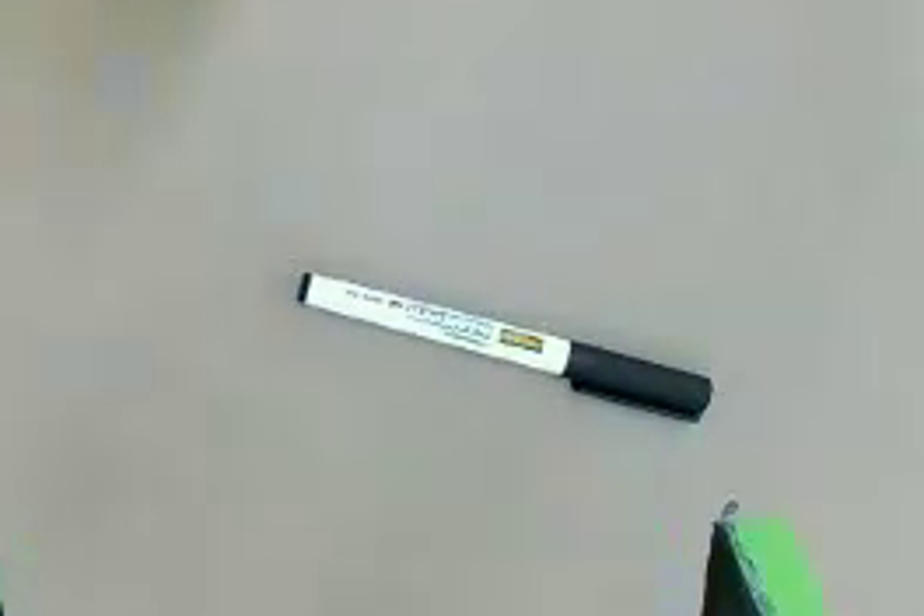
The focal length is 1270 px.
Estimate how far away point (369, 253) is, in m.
0.401
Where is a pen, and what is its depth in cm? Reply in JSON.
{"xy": [610, 376], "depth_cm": 39.3}
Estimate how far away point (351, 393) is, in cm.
39.8
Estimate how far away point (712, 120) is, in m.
0.407
